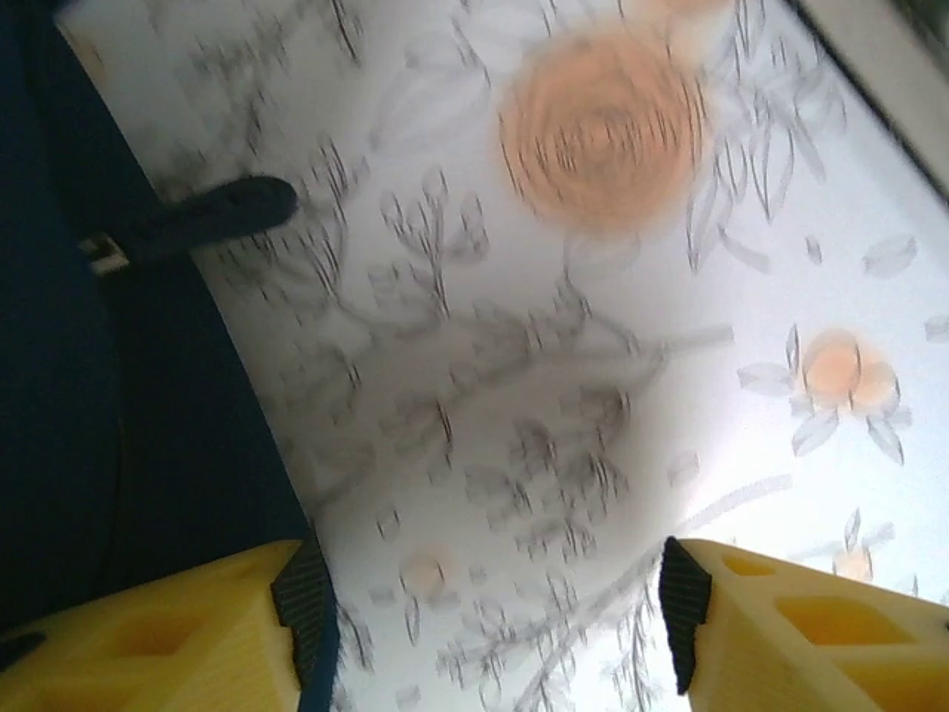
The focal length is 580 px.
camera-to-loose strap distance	10 centimetres
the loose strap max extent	4 centimetres
